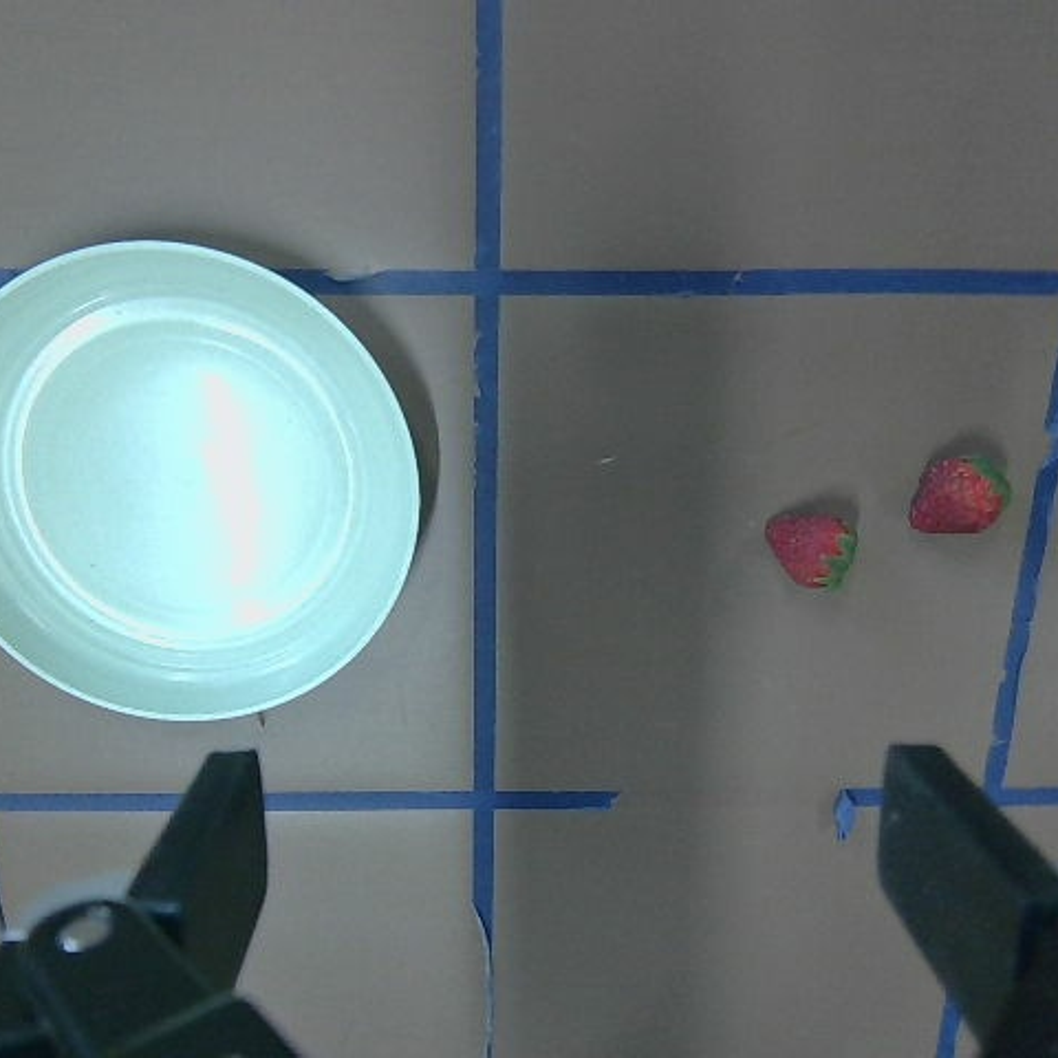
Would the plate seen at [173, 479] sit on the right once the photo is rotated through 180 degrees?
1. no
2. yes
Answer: 2. yes
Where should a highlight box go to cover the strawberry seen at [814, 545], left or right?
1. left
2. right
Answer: 2. right
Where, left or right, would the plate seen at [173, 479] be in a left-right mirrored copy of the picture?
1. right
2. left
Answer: 1. right
